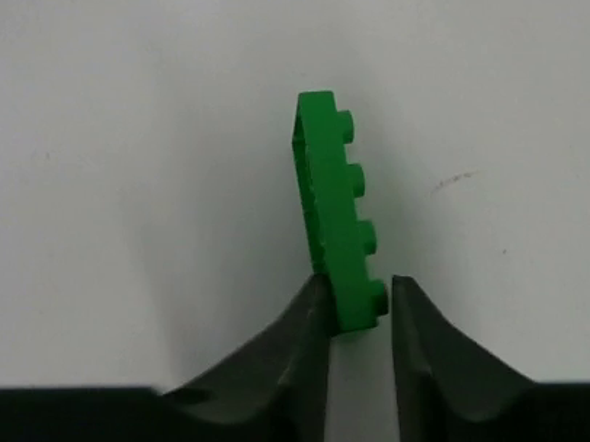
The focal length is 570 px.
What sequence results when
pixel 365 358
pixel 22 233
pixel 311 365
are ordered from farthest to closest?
pixel 22 233 → pixel 365 358 → pixel 311 365

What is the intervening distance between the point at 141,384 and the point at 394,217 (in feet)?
0.291

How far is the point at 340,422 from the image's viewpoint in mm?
158

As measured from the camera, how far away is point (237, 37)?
19.5 cm

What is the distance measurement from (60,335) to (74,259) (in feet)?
0.073

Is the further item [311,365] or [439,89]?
[439,89]

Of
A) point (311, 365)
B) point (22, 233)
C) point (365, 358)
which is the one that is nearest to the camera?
point (311, 365)

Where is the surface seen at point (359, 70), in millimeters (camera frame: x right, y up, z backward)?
(21, 50, -187)

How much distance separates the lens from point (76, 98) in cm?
19.6

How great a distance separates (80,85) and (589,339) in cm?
17.8

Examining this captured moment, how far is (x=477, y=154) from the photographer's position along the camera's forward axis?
6.85 inches

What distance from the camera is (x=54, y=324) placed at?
0.176 metres

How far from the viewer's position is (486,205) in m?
0.169

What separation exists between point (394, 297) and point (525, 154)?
7.6 centimetres

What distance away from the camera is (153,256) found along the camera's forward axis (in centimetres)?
17.8

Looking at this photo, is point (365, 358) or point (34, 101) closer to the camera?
point (365, 358)

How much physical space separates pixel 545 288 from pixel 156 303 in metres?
0.114

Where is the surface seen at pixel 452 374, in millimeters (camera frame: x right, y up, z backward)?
(23, -23, -83)

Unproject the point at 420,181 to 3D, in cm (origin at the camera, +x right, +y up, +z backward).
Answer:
(3.9, 1.2, -17.4)

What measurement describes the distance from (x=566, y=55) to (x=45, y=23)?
0.580ft

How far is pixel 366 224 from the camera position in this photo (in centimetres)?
14.5

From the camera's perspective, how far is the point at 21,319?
6.98 inches

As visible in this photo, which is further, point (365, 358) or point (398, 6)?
point (398, 6)
